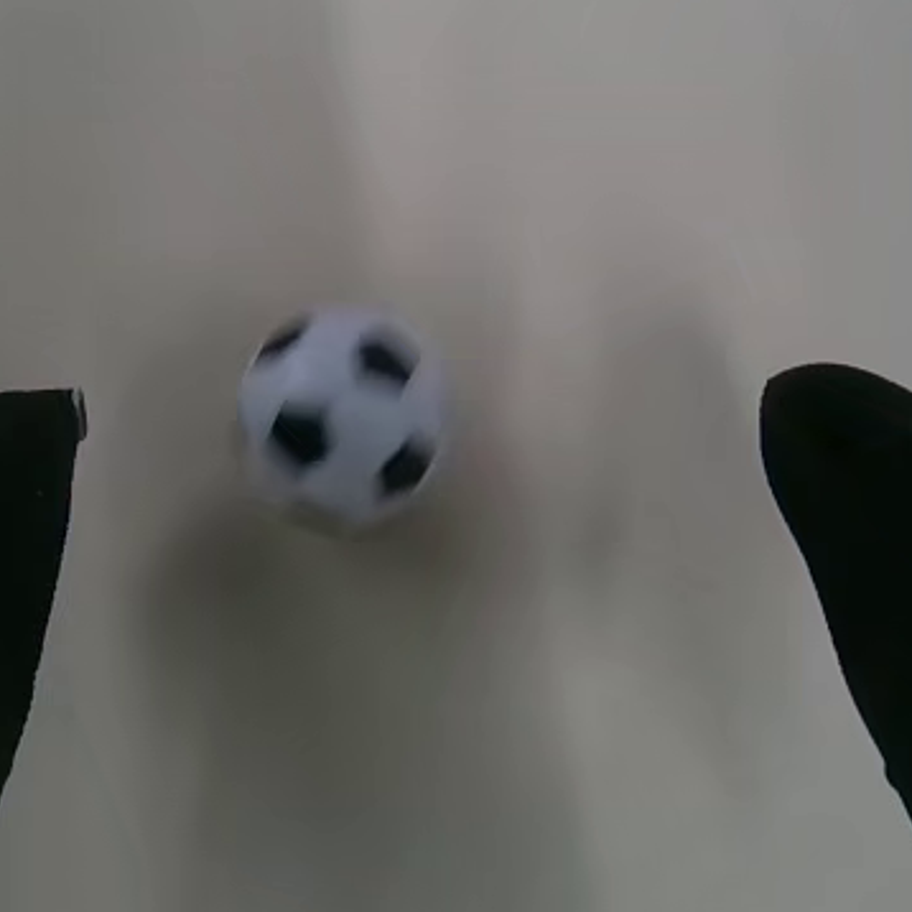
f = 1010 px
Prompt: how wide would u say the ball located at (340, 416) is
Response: ~0.9 inches

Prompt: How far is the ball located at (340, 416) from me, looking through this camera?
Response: ~4.6 inches

